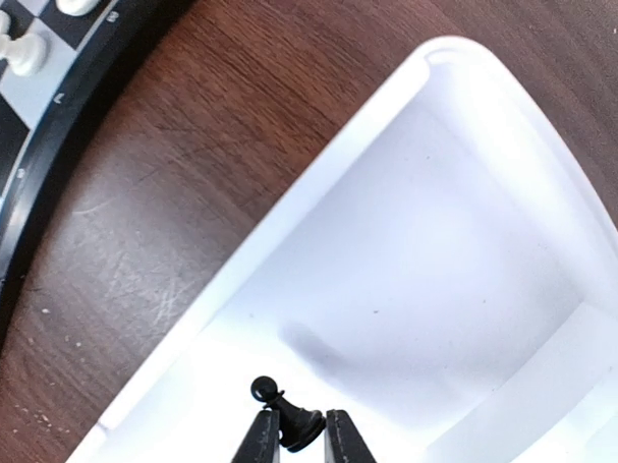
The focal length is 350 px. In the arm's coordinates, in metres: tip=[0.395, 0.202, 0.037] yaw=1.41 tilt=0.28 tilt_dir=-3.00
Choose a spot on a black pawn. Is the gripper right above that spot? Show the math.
Black pawn: at (302, 426)
Where the gripper would land: (303, 426)
Offset right in the image ~ 0.001 m
Offset up in the image ~ 0.003 m
Image right, in the arm's axes = (cos(yaw), sin(yaw)) = (cos(1.41), sin(1.41)) = (0.160, 0.987)
Image up, in the arm's axes = (-sin(yaw), cos(yaw)) = (-0.987, 0.160)
Move = offset right * image right + offset up * image up = 0.001 * (0.160, 0.987) + 0.003 * (-0.987, 0.160) = (-0.003, 0.001) m
Target = tip + move = (0.395, 0.202) + (-0.003, 0.001) = (0.392, 0.203) m
Length of the move = sqrt((-0.003)**2 + 0.001**2) = 0.003 m
Lined up (within 0.02 m)? 0.003 < 0.02, so yes
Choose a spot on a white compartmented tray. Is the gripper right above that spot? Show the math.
White compartmented tray: at (425, 290)
Where the gripper would land: (303, 426)
Offset right in the image ~ 0.038 m
Offset up in the image ~ 0.036 m
Image right, in the arm's axes = (cos(yaw), sin(yaw)) = (cos(1.41), sin(1.41)) = (0.160, 0.987)
Image up, in the arm's axes = (-sin(yaw), cos(yaw)) = (-0.987, 0.160)
Move = offset right * image right + offset up * image up = 0.038 * (0.160, 0.987) + 0.036 * (-0.987, 0.160) = (-0.029, 0.043) m
Target = tip + move = (0.395, 0.202) + (-0.029, 0.043) = (0.366, 0.245) m
Length of the move = sqrt((-0.029)**2 + 0.043**2) = 0.052 m
Lined up (within 0.02 m)? 0.052 >= 0.02, so no
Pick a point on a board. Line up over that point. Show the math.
Board: at (31, 124)
Where the gripper would land: (303, 426)
Offset right in the image ~ -0.094 m
Offset up in the image ~ 0.096 m
Image right, in the arm's axes = (cos(yaw), sin(yaw)) = (cos(1.41), sin(1.41)) = (0.160, 0.987)
Image up, in the arm's axes = (-sin(yaw), cos(yaw)) = (-0.987, 0.160)
Move = offset right * image right + offset up * image up = -0.094 * (0.160, 0.987) + 0.096 * (-0.987, 0.160) = (-0.110, -0.077) m
Target = tip + move = (0.395, 0.202) + (-0.110, -0.077) = (0.285, 0.125) m
Length of the move = sqrt((-0.110)**2 + (-0.077)**2) = 0.134 m
Lined up to begin with (within 0.02 m)? 0.134 >= 0.02, so no
